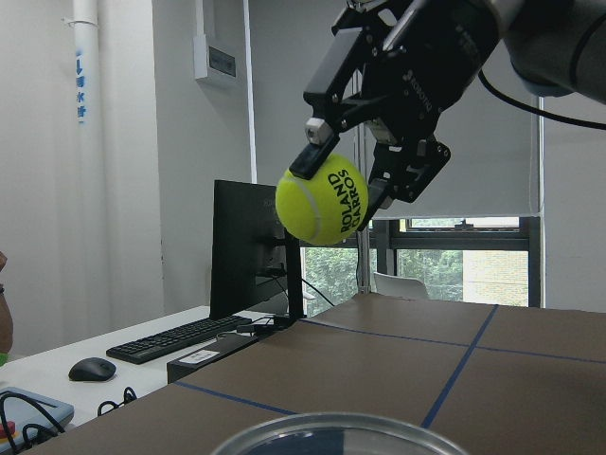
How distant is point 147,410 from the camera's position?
2.034ft

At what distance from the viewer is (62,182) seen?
2.40 metres

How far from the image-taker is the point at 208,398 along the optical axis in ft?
2.16

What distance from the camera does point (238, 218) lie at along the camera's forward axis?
1056 millimetres

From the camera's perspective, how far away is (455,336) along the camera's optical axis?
0.92 meters

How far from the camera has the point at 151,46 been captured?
222.5cm

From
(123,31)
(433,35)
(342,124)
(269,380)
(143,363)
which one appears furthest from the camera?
(123,31)

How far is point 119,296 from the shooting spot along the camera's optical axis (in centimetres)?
241.9

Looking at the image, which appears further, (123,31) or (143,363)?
(123,31)

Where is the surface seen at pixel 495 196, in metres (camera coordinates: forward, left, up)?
(2.340, -1.025, 0.174)

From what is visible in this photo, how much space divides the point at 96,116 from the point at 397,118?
2353 mm

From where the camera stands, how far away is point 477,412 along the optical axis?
58.9 centimetres

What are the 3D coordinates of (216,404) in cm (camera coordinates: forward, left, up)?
(63.5, 12.5, -25.3)

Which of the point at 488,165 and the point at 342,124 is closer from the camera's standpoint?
the point at 342,124

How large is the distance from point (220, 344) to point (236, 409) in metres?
0.42

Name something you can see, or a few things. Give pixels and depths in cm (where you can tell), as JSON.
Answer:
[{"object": "grey roller blind", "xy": [492, 161], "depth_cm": 233.3}, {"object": "black keyboard", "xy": [174, 338], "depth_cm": 125.6}, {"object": "window", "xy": [454, 269]}, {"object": "black mouse", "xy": [91, 369], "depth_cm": 101.0}, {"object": "pale wall", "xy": [151, 191], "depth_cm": 227.9}, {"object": "black monitor", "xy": [251, 245], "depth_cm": 112.2}]

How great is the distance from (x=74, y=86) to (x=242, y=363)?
220.3 centimetres

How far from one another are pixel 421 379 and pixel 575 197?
1.83m
